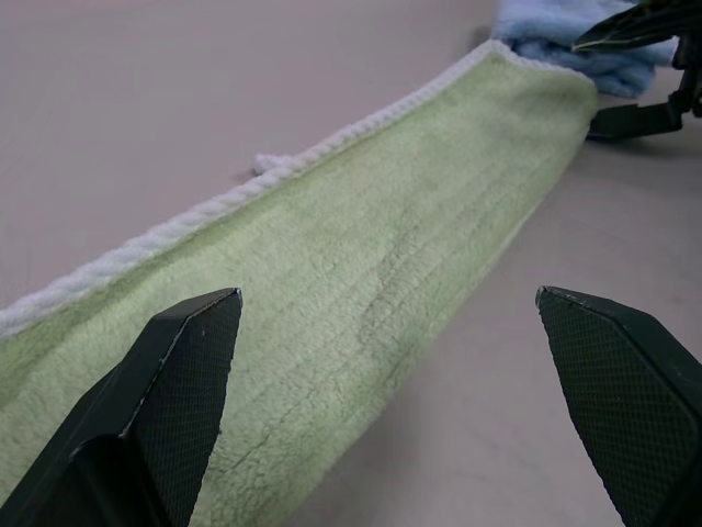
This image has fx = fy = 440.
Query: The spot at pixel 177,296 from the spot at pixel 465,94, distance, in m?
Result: 0.212 meters
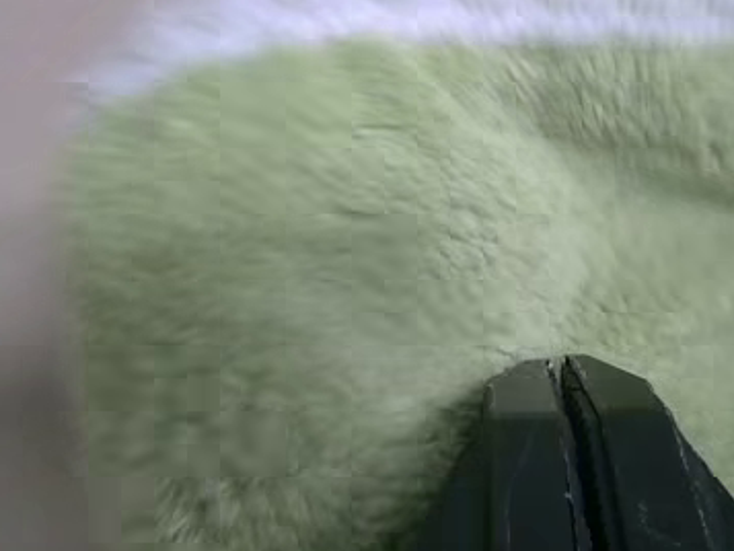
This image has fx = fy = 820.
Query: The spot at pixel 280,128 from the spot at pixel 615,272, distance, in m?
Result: 0.048 meters
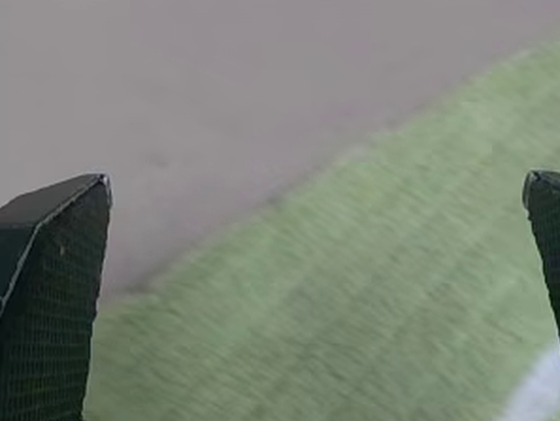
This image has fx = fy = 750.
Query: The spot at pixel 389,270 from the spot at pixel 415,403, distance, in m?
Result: 0.031 meters
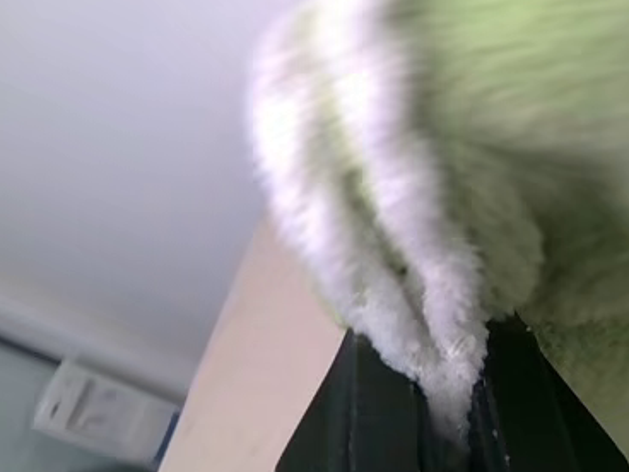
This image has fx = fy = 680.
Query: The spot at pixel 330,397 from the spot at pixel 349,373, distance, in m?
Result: 0.003 meters
